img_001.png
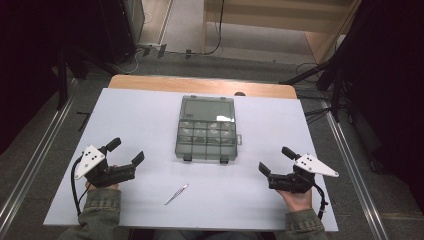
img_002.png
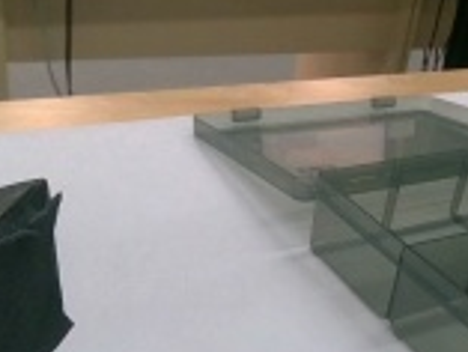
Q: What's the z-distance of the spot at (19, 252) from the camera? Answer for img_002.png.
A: 0.088 meters
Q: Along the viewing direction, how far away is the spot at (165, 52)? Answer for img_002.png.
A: 1.620 meters
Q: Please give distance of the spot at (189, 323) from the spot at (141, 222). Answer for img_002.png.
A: 0.078 meters
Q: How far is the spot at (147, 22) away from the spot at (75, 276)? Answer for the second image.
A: 1.364 meters
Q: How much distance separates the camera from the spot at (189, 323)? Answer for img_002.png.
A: 0.258 meters
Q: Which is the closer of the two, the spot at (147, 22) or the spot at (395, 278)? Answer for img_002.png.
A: the spot at (395, 278)
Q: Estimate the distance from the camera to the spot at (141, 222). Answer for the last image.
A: 0.321 meters
